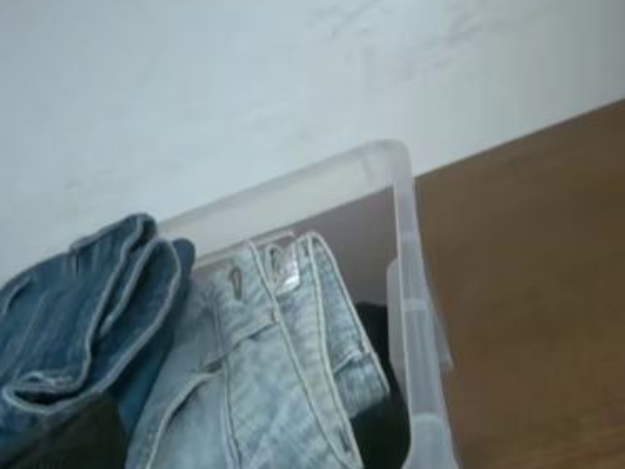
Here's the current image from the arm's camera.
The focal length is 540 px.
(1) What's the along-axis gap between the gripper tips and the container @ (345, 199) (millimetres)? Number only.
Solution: 294
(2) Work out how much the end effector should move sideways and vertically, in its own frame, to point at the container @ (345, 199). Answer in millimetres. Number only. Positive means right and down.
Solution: [-27, 77]
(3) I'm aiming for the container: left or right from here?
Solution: left
